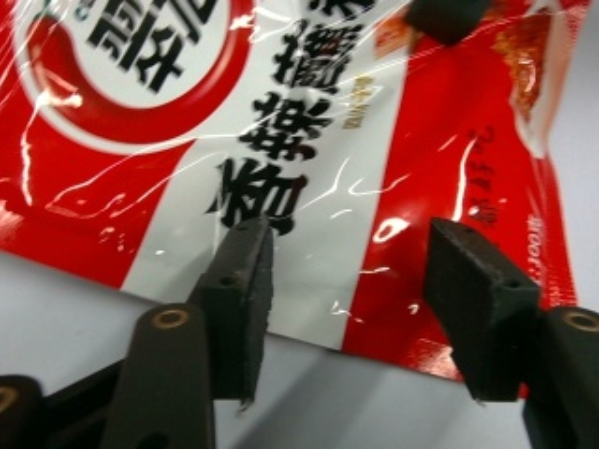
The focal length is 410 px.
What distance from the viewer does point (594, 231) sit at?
0.134 m

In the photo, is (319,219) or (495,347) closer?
(495,347)

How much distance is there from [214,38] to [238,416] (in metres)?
0.106

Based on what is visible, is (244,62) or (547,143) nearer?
(244,62)

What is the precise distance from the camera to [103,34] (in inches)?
4.79

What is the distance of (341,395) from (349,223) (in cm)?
4.5

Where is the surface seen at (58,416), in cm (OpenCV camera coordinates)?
(-3.5, 2.8, 5.9)

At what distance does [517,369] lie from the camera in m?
0.067

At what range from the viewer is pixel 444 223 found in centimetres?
8.9

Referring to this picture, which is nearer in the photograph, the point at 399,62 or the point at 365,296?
the point at 365,296

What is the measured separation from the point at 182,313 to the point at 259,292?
0.69 inches

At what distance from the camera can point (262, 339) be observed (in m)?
0.085

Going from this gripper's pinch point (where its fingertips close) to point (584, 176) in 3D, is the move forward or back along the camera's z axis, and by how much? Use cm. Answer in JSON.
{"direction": "forward", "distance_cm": 3.2}

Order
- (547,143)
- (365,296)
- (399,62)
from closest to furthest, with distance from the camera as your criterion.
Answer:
1. (365,296)
2. (399,62)
3. (547,143)

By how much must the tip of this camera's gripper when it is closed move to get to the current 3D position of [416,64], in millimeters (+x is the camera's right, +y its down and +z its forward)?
(20, -54, 2)

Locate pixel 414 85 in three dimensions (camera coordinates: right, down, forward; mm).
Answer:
(32, -39, 112)

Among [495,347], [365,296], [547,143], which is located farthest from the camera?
[547,143]

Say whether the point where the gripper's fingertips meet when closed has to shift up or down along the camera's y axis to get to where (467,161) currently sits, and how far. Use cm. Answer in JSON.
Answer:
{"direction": "up", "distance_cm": 2.4}

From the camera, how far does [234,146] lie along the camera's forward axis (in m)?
0.107

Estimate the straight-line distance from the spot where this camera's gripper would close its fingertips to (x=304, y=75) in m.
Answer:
0.053

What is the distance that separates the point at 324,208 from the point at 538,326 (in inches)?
2.06

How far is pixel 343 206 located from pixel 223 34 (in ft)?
0.219

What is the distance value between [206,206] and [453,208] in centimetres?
6.1

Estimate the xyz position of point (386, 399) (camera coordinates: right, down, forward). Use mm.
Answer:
(23, 45, 104)

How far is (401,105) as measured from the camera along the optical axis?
0.357 ft

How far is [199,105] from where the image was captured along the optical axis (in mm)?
114

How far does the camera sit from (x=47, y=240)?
9.8 centimetres
